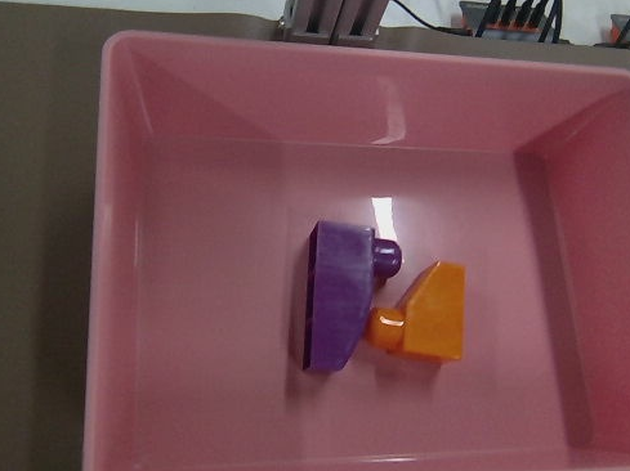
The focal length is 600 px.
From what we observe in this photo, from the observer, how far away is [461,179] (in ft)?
1.469

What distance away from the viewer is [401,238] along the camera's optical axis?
423mm

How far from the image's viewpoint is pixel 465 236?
43.3 cm

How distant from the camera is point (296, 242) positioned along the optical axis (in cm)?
40.8

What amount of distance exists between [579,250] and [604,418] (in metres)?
0.116

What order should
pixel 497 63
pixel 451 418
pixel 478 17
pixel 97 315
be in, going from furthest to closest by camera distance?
1. pixel 478 17
2. pixel 451 418
3. pixel 497 63
4. pixel 97 315

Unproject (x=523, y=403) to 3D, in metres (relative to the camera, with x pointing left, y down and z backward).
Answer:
(-0.140, 0.113, -0.400)

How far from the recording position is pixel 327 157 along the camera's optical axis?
43.3 cm

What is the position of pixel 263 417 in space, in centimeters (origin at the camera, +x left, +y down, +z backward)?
(3.2, 11.2, -36.7)

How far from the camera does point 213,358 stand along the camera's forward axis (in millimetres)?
373

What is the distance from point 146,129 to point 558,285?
0.310 metres

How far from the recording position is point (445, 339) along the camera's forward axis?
37.0cm

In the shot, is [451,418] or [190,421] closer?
[190,421]

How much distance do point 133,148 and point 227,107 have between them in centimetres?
6.5

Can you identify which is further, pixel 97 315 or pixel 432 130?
pixel 432 130

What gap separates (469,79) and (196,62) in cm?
16.6

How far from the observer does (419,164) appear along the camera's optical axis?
0.445 metres

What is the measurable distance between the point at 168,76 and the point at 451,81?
0.172m

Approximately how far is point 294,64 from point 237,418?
215mm

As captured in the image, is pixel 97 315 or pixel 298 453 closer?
pixel 97 315

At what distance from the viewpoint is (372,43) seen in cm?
45.0

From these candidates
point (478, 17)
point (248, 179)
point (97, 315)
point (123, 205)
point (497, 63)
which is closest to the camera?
point (97, 315)

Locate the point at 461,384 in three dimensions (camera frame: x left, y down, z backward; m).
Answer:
(-0.098, 0.099, -0.396)
